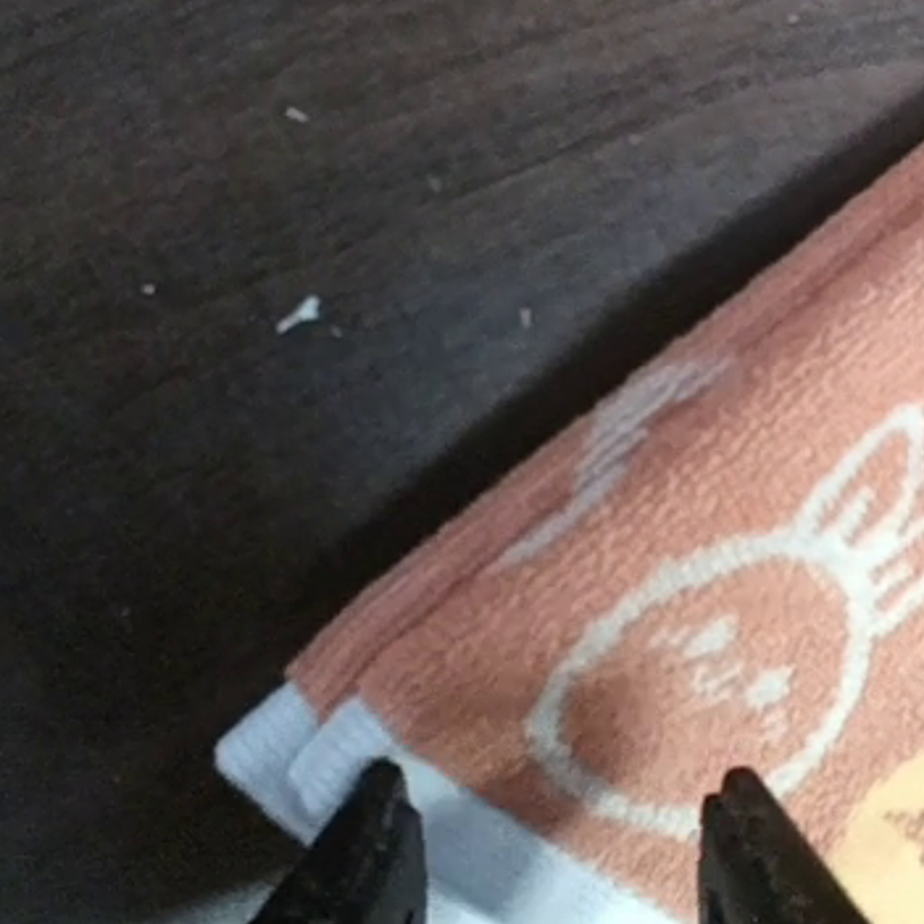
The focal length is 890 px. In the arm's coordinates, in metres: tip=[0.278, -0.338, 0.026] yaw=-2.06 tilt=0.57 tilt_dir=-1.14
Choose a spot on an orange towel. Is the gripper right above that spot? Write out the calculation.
Orange towel: pixel (893, 548)
Going straight down, the gripper lands at: (550, 795)
Error right in the picture ≈ 0.049 m
Error up in the picture ≈ 0.026 m
Picture right, in the arm's axes = (cos(yaw), sin(yaw)) = (cos(-2.06), sin(-2.06)) = (-0.470, -0.883)
Picture up, in the arm's axes = (-sin(yaw), cos(yaw)) = (0.883, -0.470)
Move = error right × picture right + error up × picture up = 0.049 × (-0.470, -0.883) + 0.026 × (0.883, -0.470) = (0.000, -0.055) m
New position = tip + move = (0.278, -0.338) + (0.000, -0.055) = (0.278, -0.393) m
Length of the move = √(0.000² + (-0.055)²) = 0.055 m
Lined up (within 0.02 m)? 0.055 ≥ 0.02, so no
